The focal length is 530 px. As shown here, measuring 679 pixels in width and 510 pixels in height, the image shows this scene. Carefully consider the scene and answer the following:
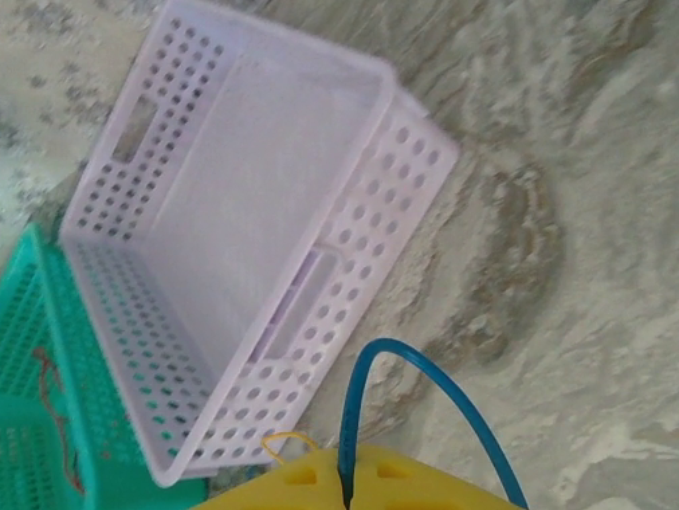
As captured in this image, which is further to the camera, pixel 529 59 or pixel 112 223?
pixel 112 223

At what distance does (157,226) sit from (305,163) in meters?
0.219

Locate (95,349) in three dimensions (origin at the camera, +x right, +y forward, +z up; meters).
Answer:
(-0.184, 0.393, -0.072)

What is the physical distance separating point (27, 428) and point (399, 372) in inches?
19.48

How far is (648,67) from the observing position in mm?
247

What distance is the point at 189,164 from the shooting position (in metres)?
0.528

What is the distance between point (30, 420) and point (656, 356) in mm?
628

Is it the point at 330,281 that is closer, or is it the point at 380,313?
the point at 330,281

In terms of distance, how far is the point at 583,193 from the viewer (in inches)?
9.91

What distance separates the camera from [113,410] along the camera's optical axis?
35.8cm

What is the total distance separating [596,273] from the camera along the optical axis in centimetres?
23.8

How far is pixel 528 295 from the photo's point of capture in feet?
0.842

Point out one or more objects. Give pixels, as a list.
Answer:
- blue cable [380,344]

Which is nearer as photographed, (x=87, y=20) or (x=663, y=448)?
(x=663, y=448)

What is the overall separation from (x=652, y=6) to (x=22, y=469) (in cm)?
65.6

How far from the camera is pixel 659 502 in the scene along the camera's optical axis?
7.77 inches

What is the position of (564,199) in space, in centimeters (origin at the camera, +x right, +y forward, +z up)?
(11.1, 25.8, 2.7)

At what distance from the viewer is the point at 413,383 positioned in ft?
0.945
